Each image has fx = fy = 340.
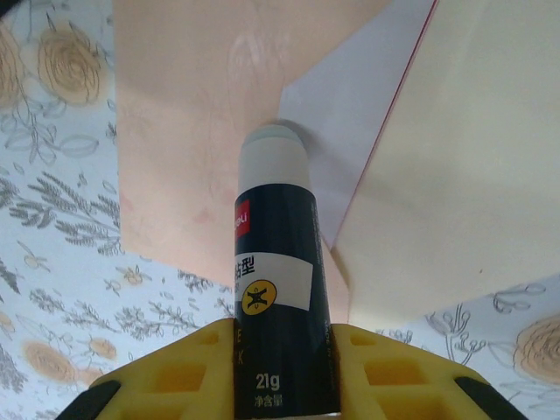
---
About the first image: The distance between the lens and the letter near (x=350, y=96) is 0.11 meters.
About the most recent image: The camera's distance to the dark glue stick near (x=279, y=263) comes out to 0.08 meters.
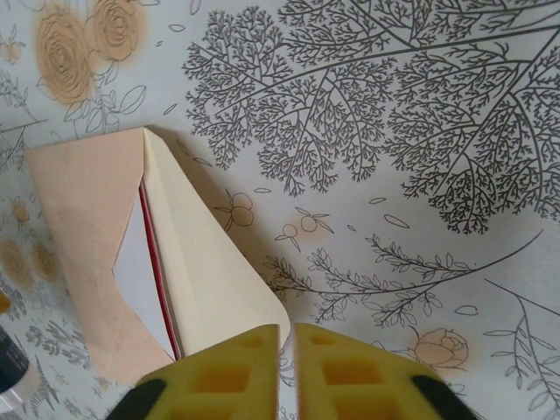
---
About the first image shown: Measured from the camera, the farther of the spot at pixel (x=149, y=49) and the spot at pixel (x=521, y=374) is the spot at pixel (x=521, y=374).
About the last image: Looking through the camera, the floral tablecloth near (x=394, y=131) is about 0.11 meters away.
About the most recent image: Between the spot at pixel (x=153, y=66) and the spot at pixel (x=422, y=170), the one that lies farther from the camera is the spot at pixel (x=153, y=66).
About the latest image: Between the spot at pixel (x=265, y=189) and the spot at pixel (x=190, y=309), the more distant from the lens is the spot at pixel (x=190, y=309).
